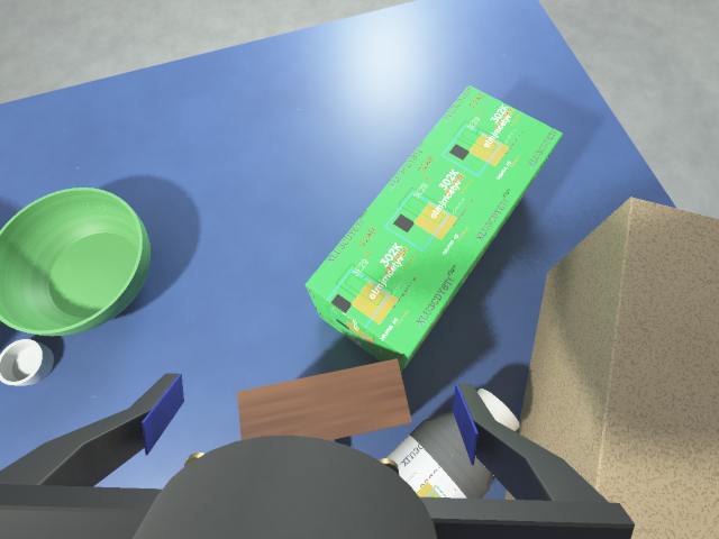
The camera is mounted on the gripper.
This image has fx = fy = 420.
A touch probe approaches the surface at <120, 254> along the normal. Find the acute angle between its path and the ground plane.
approx. 90°

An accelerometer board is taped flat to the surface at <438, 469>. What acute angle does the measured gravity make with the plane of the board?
approx. 80°

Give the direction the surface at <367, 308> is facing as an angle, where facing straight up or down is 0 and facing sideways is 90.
approx. 0°

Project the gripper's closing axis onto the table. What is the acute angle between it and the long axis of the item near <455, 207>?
approx. 55°

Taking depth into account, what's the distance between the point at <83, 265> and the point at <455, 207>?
approx. 27.3 cm

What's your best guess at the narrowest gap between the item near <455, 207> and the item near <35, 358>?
approx. 18.8 cm

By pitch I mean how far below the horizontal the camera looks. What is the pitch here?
approx. 69°

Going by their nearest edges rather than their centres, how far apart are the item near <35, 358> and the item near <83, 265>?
approx. 1.2 cm

